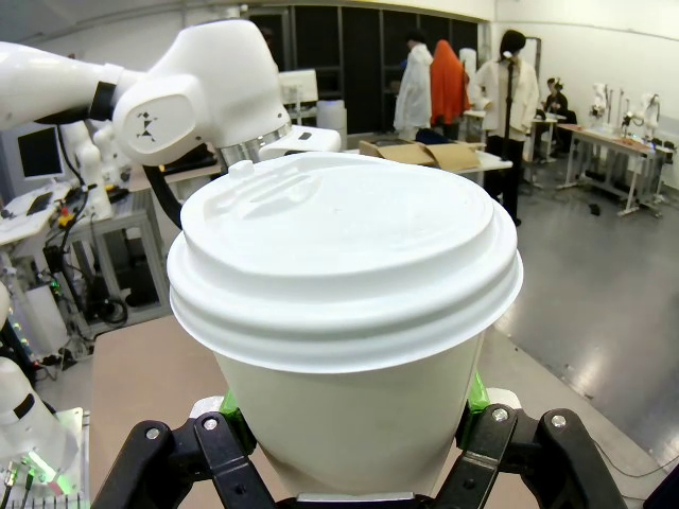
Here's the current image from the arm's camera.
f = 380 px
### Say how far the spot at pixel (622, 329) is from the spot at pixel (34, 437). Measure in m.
2.837 m

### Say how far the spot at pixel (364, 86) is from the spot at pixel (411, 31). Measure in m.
3.341 m

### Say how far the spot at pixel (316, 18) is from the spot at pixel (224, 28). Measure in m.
6.482 m

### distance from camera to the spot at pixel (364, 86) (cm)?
636.7 cm

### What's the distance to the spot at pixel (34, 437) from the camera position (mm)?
507 mm

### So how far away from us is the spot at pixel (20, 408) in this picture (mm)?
488 mm

